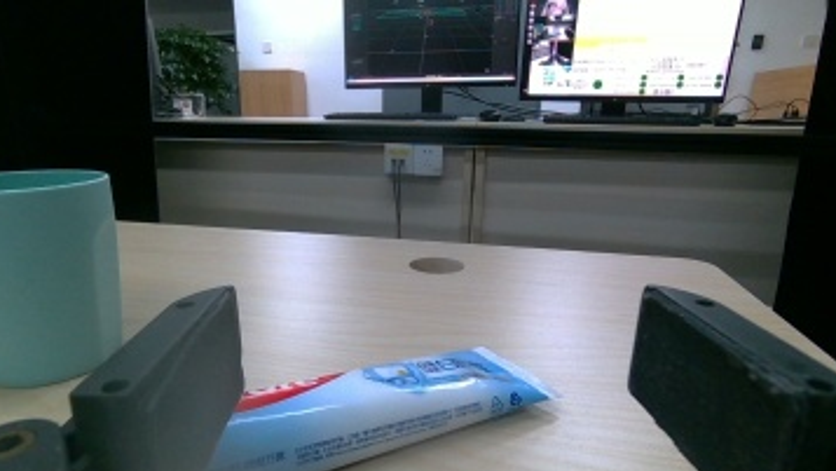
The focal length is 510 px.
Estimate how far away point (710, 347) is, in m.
0.066
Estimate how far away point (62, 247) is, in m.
0.242
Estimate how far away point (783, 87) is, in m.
1.580
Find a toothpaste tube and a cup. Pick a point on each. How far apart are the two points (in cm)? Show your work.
Toothpaste tube: pixel (314, 425), depth ≈ 19.0 cm
Cup: pixel (15, 233), depth ≈ 22.8 cm
Difference in the image plane ≈ 16.0 cm
Depth difference = 22.8 - 19.0 = 3.8 cm
Distance = sqrt(difference in the image plane^2 + depth difference^2) = sqrt(16.0^2 + 3.8^2) = 16.4 cm
